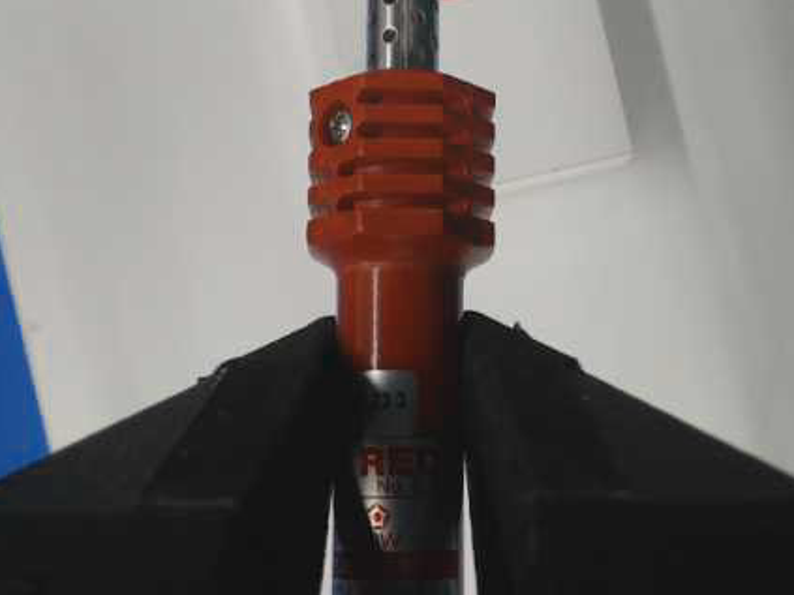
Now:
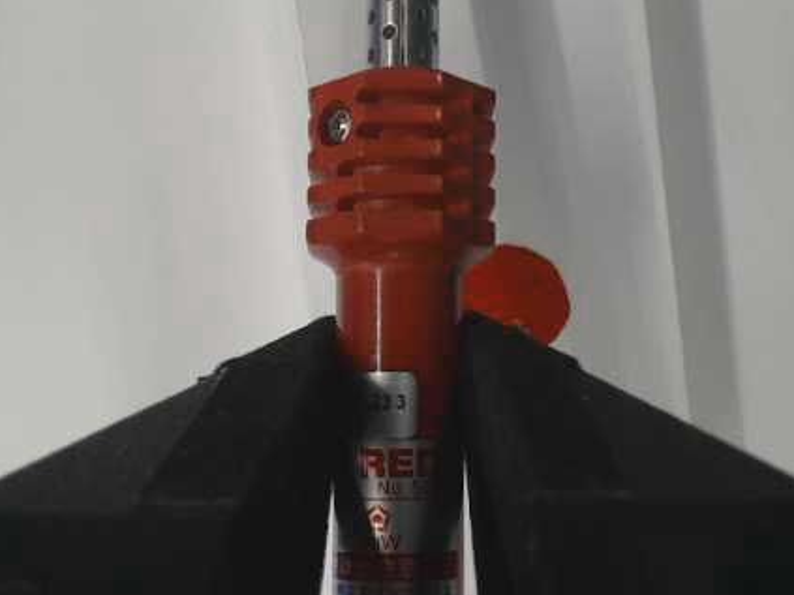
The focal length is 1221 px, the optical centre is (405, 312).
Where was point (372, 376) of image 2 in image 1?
moved
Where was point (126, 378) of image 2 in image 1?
[162, 79]
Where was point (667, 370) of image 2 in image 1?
[584, 0]
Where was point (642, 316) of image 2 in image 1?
out of view
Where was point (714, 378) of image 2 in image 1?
[637, 37]
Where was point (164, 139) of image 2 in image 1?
out of view
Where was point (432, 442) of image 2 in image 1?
moved
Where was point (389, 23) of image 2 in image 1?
moved
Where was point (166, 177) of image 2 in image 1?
out of view
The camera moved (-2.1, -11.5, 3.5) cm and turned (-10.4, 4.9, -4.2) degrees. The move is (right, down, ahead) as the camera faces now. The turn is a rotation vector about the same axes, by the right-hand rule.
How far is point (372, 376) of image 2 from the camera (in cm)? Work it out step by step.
Same point in image 1: it moved, so can't triangulate
Estimated depth ≈ 14.9 cm
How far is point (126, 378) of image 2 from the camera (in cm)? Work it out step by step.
Same point in image 1: (162, 79)
Lens distortion: small
Corrected for the turn = (162, 79) rotated by (10.4, -4.9, 4.2) degrees = (62, -192)
Shift in y = -192 − 378 = -570 px
Pixels from centre = -192 − 312 = -504 px
Depth = (focal length × move down − pixels from centre × move ahead) ÷ shift = (1221 × (-11.5) − (-504) × 3.5) ÷ (-570) = (-14041.5 − (-1764)) ÷ (-570) = -12277.5 ÷ (-570) = 21.5 cm
